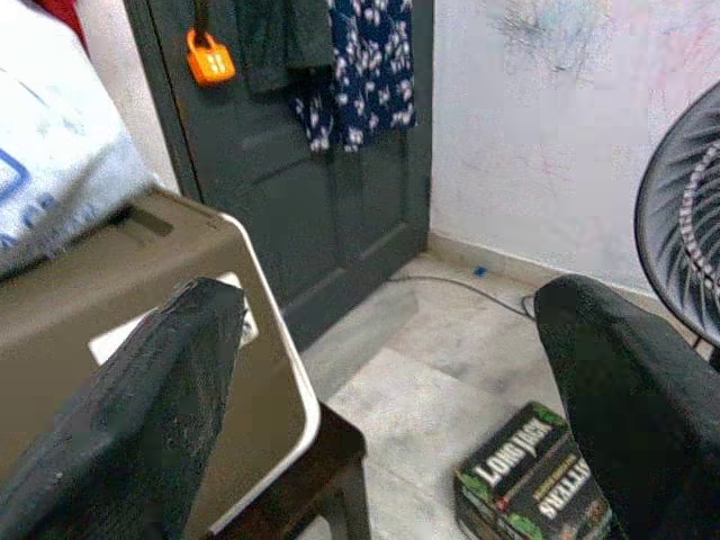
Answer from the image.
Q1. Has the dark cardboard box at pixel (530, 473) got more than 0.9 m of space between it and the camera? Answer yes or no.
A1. No.

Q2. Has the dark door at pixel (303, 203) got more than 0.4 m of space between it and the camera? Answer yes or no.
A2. Yes.

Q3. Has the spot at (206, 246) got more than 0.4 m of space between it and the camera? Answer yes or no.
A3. No.

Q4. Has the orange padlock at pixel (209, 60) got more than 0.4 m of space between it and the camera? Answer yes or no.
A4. Yes.

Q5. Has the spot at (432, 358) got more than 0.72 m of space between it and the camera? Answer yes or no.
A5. Yes.

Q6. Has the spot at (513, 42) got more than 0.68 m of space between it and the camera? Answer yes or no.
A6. Yes.

